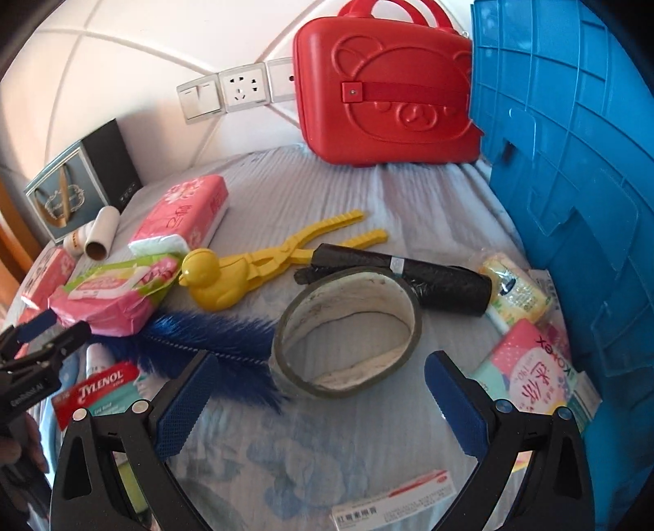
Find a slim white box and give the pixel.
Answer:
(397, 507)

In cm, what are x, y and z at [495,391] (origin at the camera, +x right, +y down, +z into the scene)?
(9.9, 6.3, 10.8)

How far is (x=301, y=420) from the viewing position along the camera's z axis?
152 millimetres

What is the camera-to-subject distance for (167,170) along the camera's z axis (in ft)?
1.39

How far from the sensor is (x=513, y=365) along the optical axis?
0.12 metres

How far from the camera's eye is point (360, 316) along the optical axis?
0.20m

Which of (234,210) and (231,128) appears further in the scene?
(231,128)

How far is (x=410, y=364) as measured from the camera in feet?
0.56

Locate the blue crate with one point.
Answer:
[572, 163]

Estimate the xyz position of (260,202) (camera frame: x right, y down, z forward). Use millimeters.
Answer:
(-80, -101, 314)

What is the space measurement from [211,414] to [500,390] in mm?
193

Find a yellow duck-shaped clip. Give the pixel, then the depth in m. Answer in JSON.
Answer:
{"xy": [254, 266], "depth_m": 0.218}

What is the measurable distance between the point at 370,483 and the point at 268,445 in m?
0.07

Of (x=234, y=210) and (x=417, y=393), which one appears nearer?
(x=417, y=393)

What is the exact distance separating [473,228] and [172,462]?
37.0 cm

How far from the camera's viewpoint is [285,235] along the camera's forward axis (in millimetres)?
269

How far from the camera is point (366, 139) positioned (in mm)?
302

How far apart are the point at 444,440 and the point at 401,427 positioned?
0.111 feet

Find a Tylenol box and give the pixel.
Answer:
(98, 392)

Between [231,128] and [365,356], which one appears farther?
[231,128]

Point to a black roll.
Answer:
(409, 278)

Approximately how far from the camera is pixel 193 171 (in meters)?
0.42
